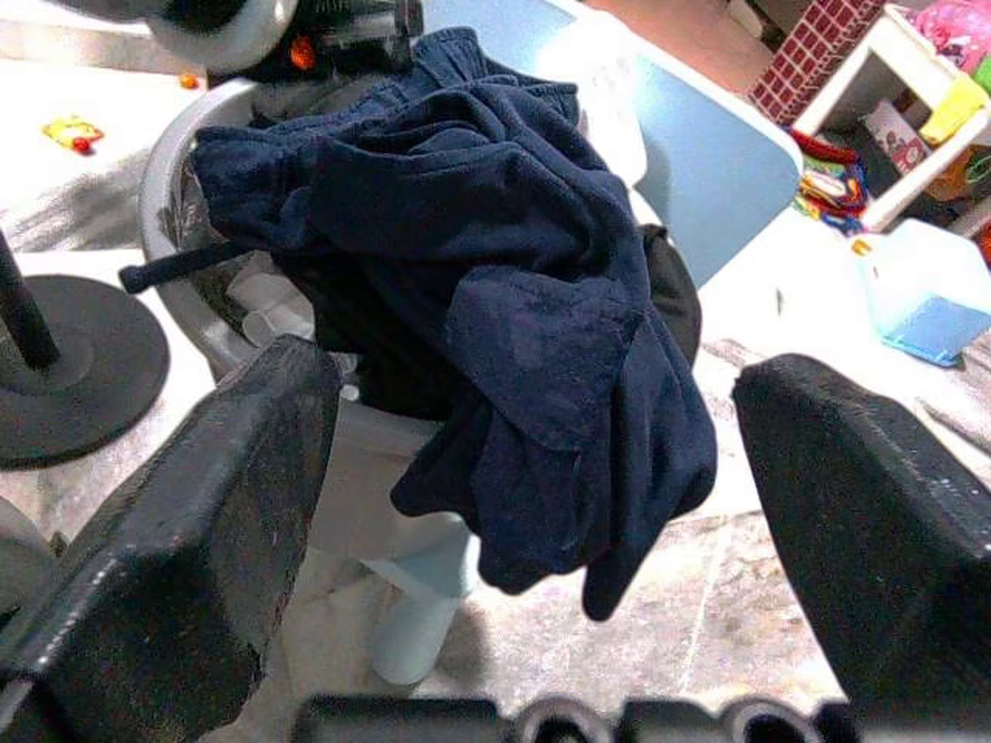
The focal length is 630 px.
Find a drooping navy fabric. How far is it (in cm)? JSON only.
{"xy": [542, 387], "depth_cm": 22.4}
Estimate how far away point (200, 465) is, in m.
0.065
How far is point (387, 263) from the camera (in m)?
0.268
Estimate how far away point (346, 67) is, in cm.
33.7
